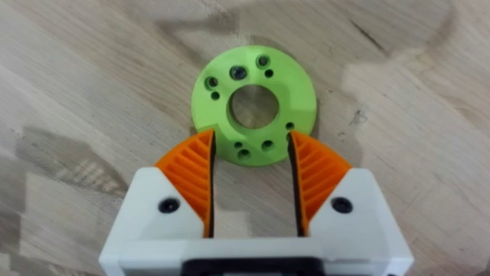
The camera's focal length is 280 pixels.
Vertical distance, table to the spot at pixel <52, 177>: 0 cm.
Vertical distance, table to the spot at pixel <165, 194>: 11 cm.
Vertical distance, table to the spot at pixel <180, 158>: 8 cm.
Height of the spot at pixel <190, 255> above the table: 14 cm.
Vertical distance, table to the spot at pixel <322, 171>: 9 cm.
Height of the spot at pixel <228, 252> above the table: 14 cm.
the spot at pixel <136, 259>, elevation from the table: 15 cm.
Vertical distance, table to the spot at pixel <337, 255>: 14 cm.
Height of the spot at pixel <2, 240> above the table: 0 cm.
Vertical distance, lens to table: 21 cm.
